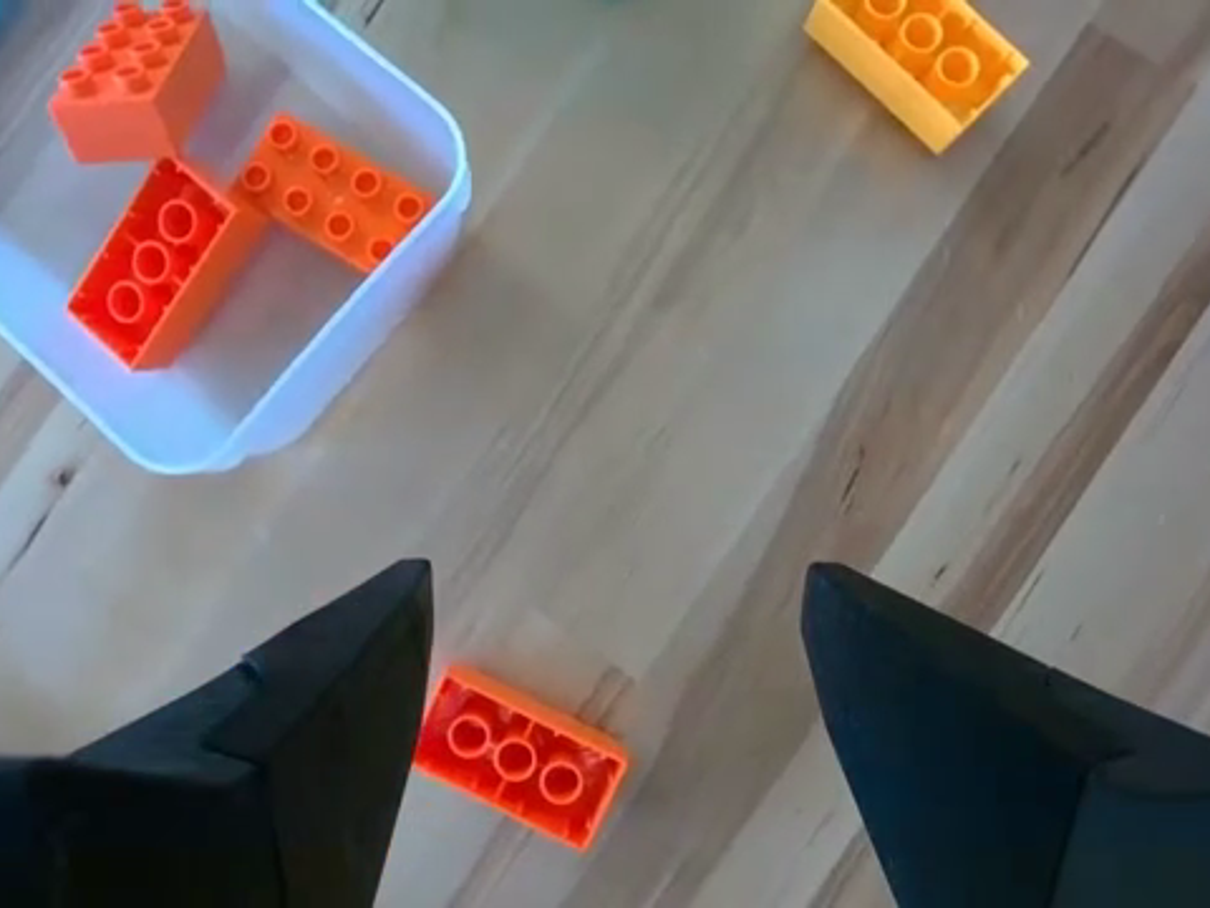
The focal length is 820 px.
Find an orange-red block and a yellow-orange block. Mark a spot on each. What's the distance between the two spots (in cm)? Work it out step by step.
Orange-red block: at (533, 760), depth ≈ 25.5 cm
Yellow-orange block: at (931, 59), depth ≈ 26.3 cm
Gap across the image ≈ 25.9 cm
Depth gap = 26.3 - 25.5 = 0.8 cm
Straight-line distance = √(gap across the image² + depth gap²) = √(25.9² + 0.8²) = 25.9 cm
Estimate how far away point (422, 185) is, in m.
0.285
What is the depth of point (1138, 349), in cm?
27.6
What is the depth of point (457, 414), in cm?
28.1
